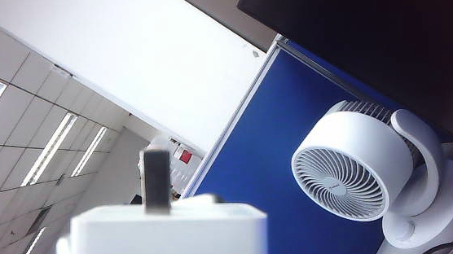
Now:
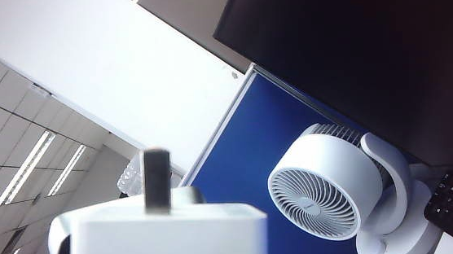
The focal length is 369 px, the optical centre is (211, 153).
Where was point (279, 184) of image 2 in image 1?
[303, 163]
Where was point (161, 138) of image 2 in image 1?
[182, 120]
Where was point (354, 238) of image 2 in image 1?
[380, 219]
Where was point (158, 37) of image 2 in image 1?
[177, 16]
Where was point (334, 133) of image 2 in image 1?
[362, 110]
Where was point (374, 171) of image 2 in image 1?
[404, 149]
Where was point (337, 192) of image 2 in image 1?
[365, 172]
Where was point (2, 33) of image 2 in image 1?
[23, 14]
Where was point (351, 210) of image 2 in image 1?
[379, 190]
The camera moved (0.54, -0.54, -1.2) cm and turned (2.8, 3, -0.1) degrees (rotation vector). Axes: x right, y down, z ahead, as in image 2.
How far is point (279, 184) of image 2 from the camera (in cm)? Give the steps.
In image 1: (303, 163)
Lens distortion: small
Corrected for the turn = (303, 163) rotated by (-2.8, -3, 0.1) degrees = (283, 181)
Parallax in x = 283 - 279 = 4 px, too small to triangulate
Estimated depth ~ 68.2 cm
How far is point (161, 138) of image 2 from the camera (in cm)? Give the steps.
In image 1: (182, 120)
Lens distortion: small
Corrected for the turn = (182, 120) rotated by (-2.8, -3, 0.1) degrees = (163, 138)
Parallax in x = 163 - 161 = 2 px, too small to triangulate
Estimated depth ~ 164.2 cm
